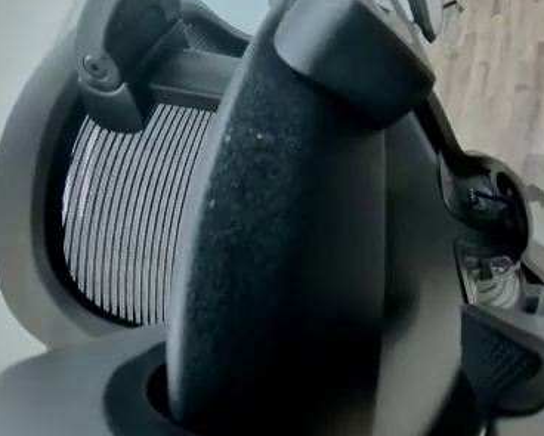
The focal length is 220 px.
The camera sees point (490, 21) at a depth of 56.3cm.
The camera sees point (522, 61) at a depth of 43.4cm.
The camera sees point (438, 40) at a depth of 95.0cm.
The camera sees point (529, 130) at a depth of 44.8cm.
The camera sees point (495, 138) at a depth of 60.2cm.
